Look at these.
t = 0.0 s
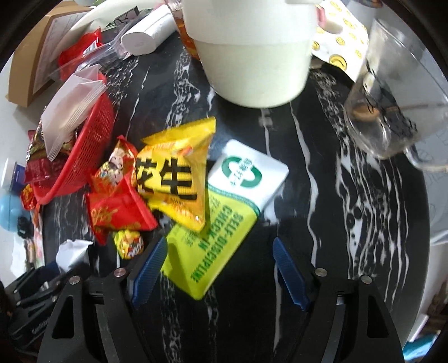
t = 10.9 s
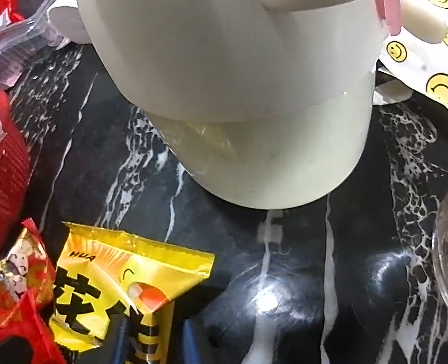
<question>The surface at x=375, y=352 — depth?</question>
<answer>about 10.6 cm</answer>
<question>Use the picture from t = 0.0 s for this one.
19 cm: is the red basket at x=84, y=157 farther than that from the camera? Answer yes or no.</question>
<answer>no</answer>
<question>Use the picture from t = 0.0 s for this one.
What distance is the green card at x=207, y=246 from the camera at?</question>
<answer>about 12.1 cm</answer>
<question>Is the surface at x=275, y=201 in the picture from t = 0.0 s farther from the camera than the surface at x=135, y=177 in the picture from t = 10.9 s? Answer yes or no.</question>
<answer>no</answer>
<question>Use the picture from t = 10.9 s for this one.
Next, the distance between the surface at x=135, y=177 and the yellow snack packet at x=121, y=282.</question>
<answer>about 7.5 cm</answer>
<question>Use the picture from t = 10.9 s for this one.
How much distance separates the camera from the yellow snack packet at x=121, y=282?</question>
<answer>about 12.1 cm</answer>
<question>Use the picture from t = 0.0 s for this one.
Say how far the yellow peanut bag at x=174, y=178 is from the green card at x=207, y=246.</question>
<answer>about 5.4 cm</answer>
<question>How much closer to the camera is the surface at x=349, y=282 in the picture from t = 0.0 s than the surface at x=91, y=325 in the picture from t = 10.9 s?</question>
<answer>6.1 cm</answer>
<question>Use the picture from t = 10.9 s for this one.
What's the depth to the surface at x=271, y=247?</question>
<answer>about 14.0 cm</answer>
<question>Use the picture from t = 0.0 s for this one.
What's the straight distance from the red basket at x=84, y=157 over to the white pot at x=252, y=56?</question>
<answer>about 16.3 cm</answer>
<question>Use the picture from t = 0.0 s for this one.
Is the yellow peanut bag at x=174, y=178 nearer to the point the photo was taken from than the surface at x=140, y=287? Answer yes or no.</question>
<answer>no</answer>
